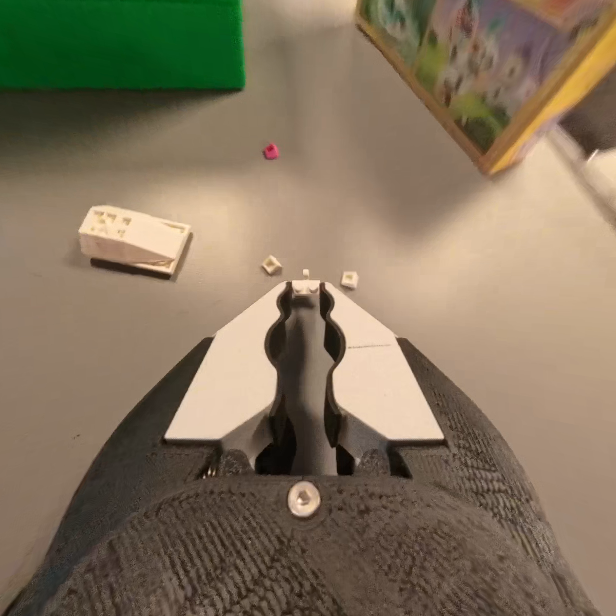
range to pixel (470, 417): 69 millimeters
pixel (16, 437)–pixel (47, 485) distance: 27 millimeters
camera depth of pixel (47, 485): 117 millimeters
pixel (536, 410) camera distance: 153 millimeters
